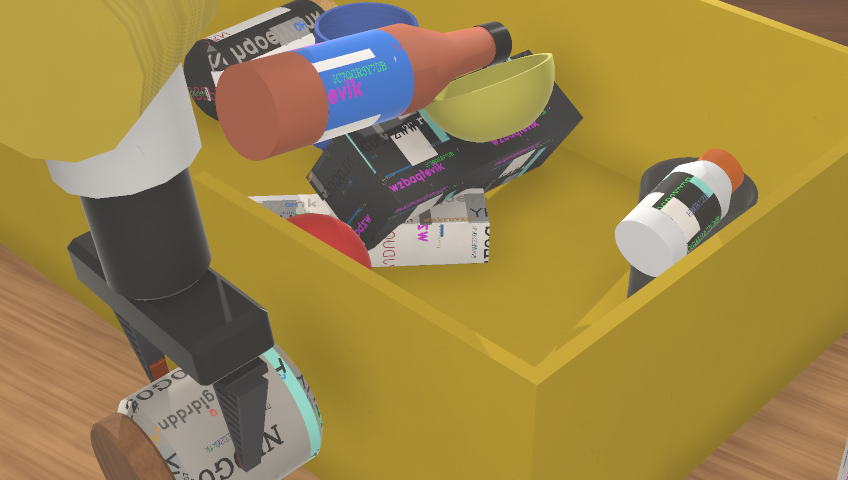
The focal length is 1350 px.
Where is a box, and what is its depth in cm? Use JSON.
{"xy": [426, 165], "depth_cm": 93.1}
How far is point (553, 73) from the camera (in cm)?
92.1
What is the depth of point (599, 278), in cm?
95.9
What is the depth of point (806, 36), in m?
0.90
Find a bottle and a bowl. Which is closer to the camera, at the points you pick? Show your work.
Bottle: at (679, 212), depth ≈ 80.2 cm
Bowl: at (495, 101), depth ≈ 89.2 cm
Compare the depths: 80.2 < 89.2
Closer: bottle
